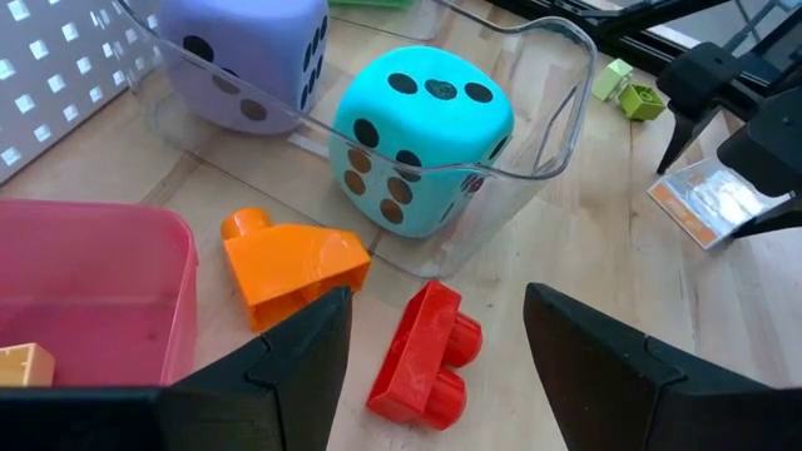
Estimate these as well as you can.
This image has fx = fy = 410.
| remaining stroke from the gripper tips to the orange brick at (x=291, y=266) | 80 mm |
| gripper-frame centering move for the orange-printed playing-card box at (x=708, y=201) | Right by 244 mm and down by 37 mm |
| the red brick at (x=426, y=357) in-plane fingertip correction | Left by 0 mm and down by 62 mm |
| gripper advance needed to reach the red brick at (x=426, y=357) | 56 mm |
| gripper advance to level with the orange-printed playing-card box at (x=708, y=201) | 229 mm |
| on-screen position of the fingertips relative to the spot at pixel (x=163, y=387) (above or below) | Above |
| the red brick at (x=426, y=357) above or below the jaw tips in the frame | Below |
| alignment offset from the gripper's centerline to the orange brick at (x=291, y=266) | Left by 65 mm and down by 28 mm |
